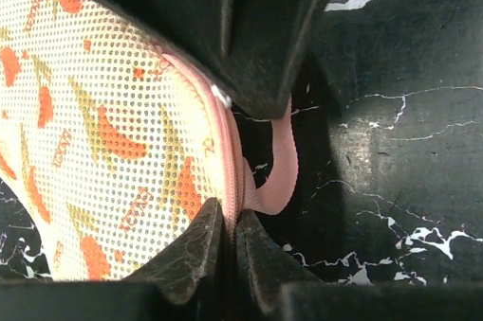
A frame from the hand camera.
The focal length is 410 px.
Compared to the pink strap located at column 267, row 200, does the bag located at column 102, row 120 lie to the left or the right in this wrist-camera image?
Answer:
left
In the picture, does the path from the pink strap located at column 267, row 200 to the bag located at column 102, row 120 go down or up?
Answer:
up
